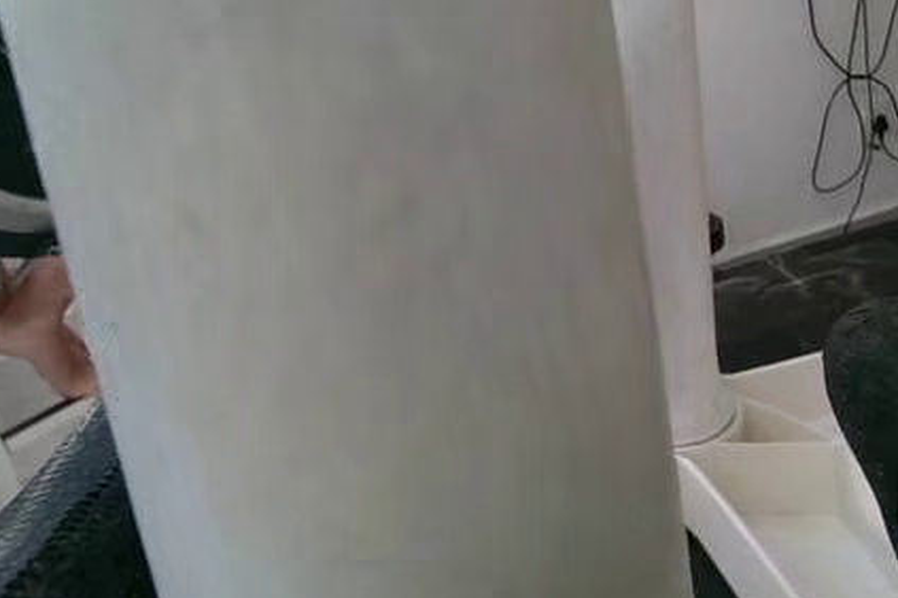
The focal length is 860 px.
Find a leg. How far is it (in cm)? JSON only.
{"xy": [347, 274], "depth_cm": 5.4}
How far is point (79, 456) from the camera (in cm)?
6.9
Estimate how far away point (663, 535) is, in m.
0.065
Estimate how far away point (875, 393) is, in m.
0.084
